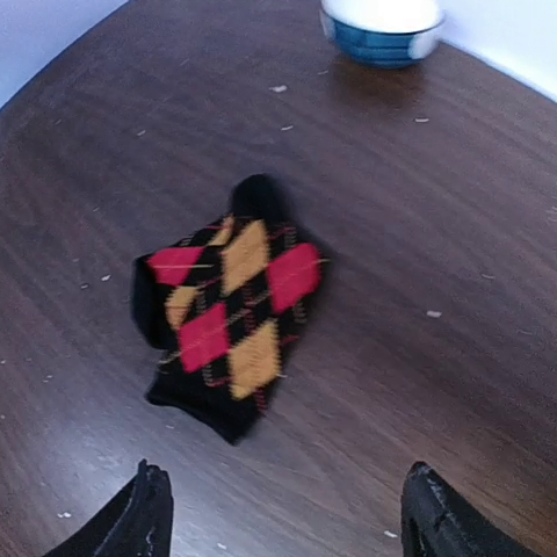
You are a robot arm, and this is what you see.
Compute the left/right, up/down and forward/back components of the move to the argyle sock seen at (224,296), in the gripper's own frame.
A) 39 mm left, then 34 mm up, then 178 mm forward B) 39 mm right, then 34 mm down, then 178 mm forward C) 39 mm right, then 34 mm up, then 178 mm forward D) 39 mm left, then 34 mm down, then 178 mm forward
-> D) 39 mm left, then 34 mm down, then 178 mm forward
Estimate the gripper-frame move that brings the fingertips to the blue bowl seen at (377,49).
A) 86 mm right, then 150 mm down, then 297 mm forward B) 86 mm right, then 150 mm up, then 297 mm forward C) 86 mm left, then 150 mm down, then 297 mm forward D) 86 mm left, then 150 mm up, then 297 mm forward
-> B) 86 mm right, then 150 mm up, then 297 mm forward
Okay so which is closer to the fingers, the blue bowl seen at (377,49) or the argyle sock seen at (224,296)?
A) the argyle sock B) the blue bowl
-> A) the argyle sock
